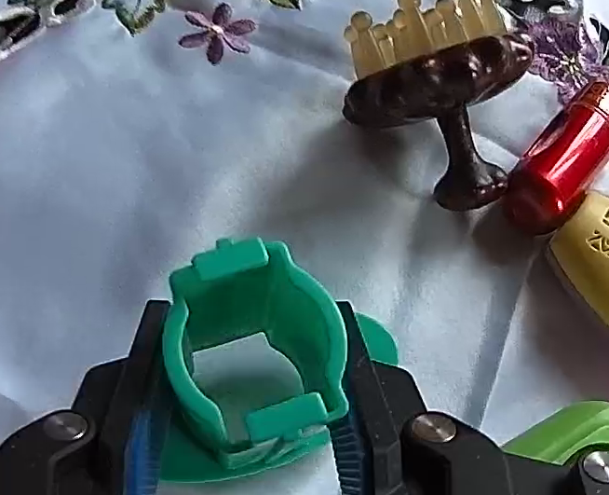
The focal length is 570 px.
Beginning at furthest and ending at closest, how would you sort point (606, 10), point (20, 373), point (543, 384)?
point (606, 10), point (543, 384), point (20, 373)

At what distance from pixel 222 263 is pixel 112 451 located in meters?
0.036

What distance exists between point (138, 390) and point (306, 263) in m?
0.086

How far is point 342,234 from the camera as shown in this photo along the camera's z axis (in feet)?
0.574

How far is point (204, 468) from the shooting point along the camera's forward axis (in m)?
0.125

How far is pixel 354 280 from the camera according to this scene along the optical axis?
0.555ft

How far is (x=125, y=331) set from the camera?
0.151 meters

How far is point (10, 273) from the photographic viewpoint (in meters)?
0.151

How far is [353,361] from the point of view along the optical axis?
0.335 ft

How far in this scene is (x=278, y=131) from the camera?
0.186 meters

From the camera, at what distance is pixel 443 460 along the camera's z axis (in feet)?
0.257

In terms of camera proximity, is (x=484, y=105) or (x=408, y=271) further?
(x=484, y=105)

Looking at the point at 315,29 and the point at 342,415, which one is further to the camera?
the point at 315,29

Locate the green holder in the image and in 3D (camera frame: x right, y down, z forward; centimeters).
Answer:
(250, 355), at (-1.4, 2.9, 15.3)

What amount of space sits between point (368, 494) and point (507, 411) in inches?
3.78

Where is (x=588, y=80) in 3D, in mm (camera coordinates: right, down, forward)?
(126, -68, 220)

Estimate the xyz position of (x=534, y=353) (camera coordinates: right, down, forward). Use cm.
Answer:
(7.2, 3.4, 16.6)

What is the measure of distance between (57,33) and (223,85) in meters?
0.068
